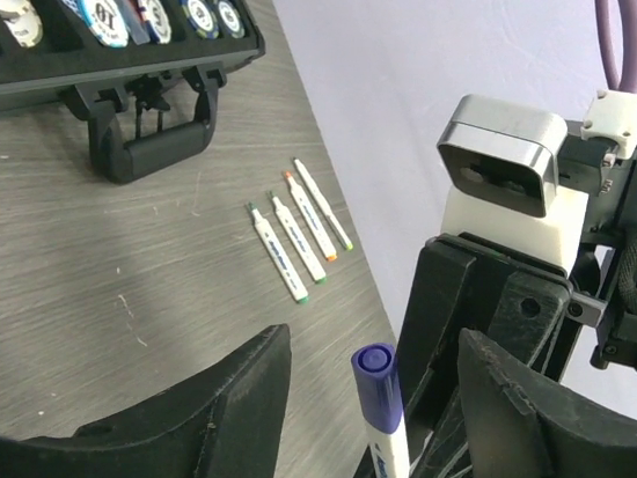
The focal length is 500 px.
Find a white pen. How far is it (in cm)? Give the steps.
Location: (287, 271)
Edges: (249, 203), (304, 302)
Span in the image = √((304 − 249)² + (302 − 203)²) = 113 px
True span ≈ 11.2 cm
Distance = focal length × true span / span in the image = 500 × 11.2 / 113 = 49.6 cm
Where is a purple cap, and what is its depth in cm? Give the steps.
Location: (372, 361)
Edges: (358, 392), (398, 386)
Span in the image = √((398 − 358)² + (392 − 386)²) = 40 px
True span ≈ 1.1 cm
Distance = focal length × true span / span in the image = 500 × 1.1 / 40 = 13.8 cm
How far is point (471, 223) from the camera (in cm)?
21.5
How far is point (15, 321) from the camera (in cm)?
27.0
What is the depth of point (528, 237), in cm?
20.4
